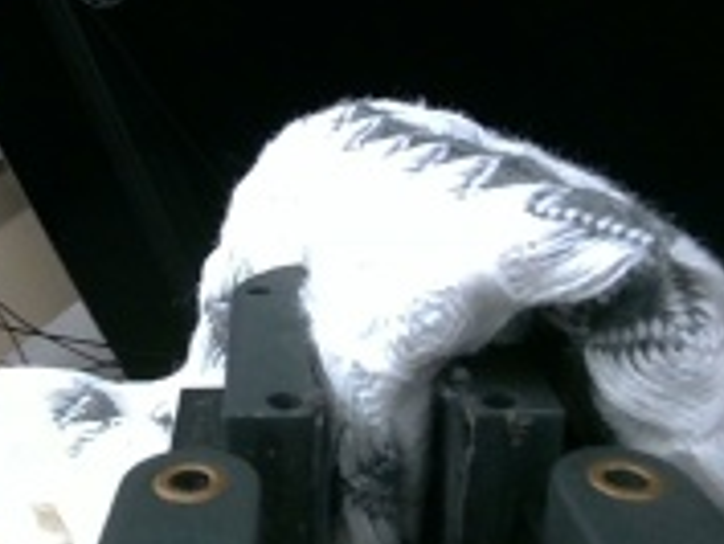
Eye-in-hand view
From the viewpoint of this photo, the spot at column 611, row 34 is 3.4 ft away.
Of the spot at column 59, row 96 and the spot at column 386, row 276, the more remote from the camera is the spot at column 59, row 96.
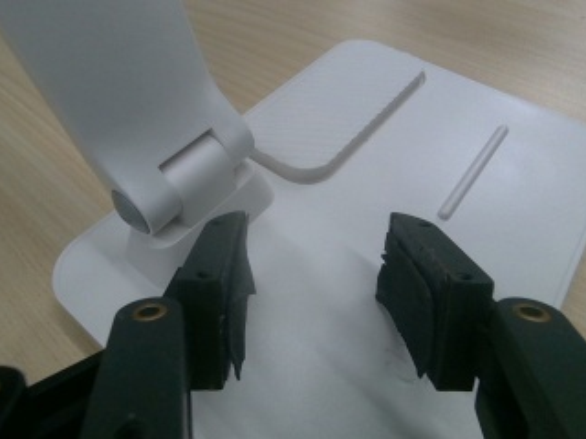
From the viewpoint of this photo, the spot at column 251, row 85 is 0.7 ft away.
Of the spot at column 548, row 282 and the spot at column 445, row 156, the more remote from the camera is the spot at column 445, row 156.
